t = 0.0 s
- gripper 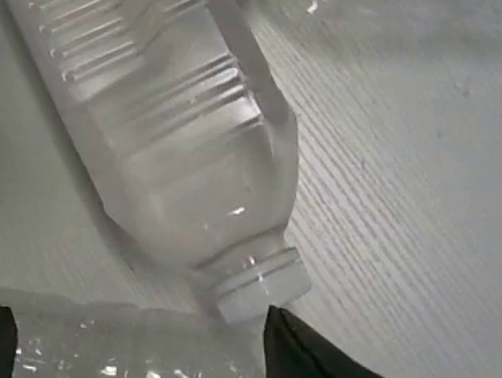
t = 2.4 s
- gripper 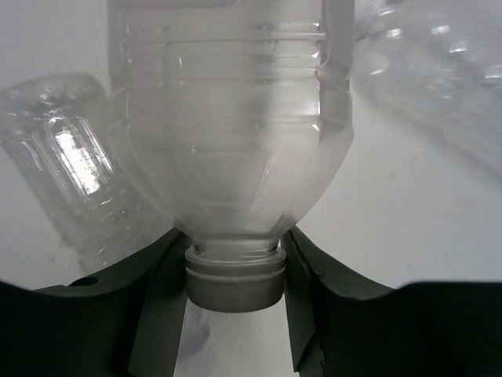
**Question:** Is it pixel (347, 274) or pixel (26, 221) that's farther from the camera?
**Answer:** pixel (26, 221)

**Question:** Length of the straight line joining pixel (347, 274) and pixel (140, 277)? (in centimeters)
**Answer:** 5.6

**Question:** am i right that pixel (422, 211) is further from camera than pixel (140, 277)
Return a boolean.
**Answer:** true

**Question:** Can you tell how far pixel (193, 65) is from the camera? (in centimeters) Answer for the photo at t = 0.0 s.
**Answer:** 24.8

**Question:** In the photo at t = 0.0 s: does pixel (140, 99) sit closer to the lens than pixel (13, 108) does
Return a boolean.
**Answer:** true

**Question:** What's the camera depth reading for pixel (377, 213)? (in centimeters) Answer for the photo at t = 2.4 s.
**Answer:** 25.2

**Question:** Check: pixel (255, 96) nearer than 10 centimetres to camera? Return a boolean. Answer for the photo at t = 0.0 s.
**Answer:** false

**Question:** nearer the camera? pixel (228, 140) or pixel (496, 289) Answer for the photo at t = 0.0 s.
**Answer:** pixel (228, 140)

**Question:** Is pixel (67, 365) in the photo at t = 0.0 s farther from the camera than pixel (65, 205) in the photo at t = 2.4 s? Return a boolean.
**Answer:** true

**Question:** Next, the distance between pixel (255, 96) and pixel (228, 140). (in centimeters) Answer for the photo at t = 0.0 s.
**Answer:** 1.9

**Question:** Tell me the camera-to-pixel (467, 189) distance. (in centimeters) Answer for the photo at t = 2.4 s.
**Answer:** 25.7

